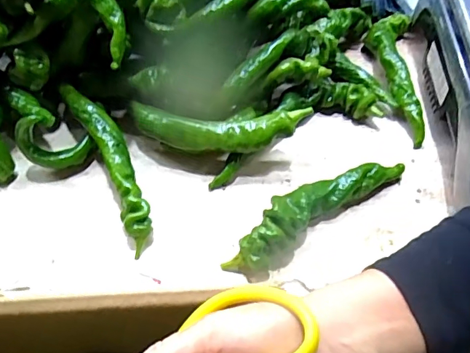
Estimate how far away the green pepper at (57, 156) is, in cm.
49.8
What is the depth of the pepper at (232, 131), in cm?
50.1
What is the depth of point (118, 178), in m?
0.482
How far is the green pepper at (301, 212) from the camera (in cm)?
47.6
